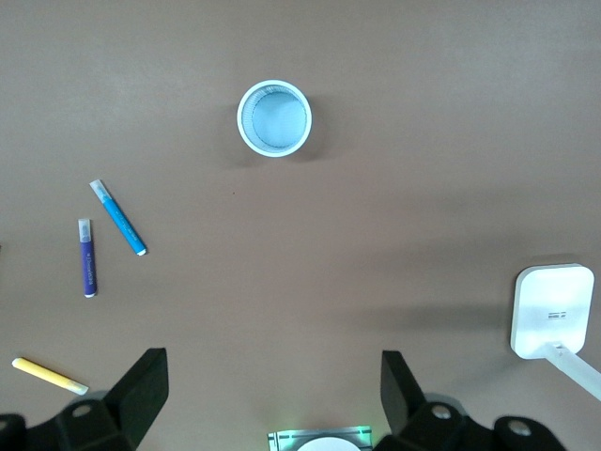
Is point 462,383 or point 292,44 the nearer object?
point 292,44

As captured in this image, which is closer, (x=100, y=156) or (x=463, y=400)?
(x=100, y=156)

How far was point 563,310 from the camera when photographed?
23.33 inches

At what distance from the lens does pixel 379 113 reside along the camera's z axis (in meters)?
0.528

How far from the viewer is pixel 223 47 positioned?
50.6 centimetres

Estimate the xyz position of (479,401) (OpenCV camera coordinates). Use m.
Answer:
(0.324, 0.320, 0.660)

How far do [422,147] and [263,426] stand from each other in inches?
22.31

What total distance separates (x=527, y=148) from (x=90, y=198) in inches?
26.47

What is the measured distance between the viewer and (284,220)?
22.47 inches

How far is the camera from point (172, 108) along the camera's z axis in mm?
527

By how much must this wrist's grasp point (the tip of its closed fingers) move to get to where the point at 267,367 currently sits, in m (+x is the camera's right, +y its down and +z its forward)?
(-0.052, 0.189, 0.478)

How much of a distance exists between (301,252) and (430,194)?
0.219 meters

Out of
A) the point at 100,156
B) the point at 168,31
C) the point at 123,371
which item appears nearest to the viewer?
the point at 168,31

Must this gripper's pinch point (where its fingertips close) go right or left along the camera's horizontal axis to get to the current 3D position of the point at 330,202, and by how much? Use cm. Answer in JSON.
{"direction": "right", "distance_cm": 5.3}

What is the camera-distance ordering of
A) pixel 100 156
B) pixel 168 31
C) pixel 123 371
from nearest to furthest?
pixel 168 31, pixel 100 156, pixel 123 371

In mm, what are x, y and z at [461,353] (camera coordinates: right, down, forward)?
(279, 222, 634)

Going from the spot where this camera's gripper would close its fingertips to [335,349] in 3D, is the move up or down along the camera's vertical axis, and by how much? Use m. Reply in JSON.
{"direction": "down", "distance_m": 0.153}

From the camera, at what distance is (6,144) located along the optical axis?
54.0 cm

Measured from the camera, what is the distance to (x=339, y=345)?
62.9 centimetres

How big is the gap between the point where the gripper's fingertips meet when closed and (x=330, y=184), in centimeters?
41.5

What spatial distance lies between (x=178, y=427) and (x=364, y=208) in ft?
1.749

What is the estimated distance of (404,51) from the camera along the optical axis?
50.6 centimetres

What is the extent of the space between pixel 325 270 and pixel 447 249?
0.654 ft

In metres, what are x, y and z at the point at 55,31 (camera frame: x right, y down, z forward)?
(-0.343, -0.271, 0.500)

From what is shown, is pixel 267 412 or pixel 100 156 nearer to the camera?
pixel 100 156

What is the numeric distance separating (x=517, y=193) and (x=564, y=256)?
0.141 m

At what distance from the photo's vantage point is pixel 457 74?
0.515 m
